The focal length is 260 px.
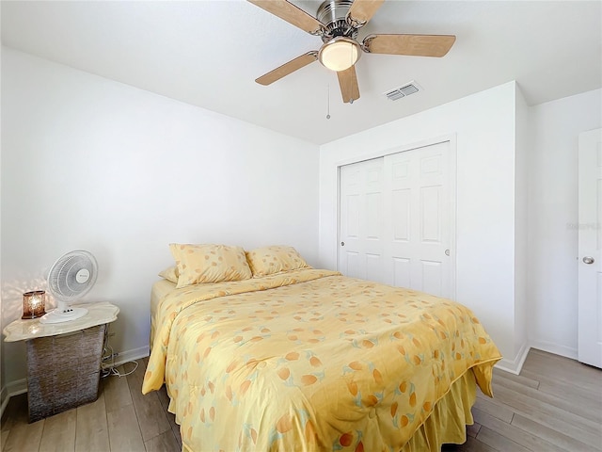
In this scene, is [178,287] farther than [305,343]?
Yes

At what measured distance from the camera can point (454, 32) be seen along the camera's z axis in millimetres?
1646

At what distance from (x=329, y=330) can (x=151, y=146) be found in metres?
2.33

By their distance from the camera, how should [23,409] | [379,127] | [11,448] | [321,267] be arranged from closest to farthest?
[11,448] < [23,409] < [379,127] < [321,267]

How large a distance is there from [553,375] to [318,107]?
3.18 metres

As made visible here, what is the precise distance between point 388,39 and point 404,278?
240cm

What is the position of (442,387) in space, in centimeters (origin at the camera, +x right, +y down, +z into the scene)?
(68, 77, 122)

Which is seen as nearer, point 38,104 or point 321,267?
point 38,104

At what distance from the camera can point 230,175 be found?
2.96m

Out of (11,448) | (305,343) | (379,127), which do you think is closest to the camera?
(305,343)

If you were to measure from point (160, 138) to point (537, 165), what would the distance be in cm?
384

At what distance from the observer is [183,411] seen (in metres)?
1.22

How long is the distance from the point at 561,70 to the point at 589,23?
0.56m

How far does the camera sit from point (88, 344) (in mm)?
1763

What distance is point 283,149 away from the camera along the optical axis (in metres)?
3.47

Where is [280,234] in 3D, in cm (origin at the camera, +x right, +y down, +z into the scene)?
(-27, 11, 343)

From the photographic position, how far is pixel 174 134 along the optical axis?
2.55m

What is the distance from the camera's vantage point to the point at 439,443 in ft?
4.08

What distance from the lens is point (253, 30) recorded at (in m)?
1.63

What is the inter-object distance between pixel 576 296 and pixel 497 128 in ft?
5.86

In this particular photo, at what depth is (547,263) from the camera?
8.54ft

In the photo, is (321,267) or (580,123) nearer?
(580,123)

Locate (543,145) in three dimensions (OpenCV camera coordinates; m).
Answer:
(2.49, -0.83, 2.62)
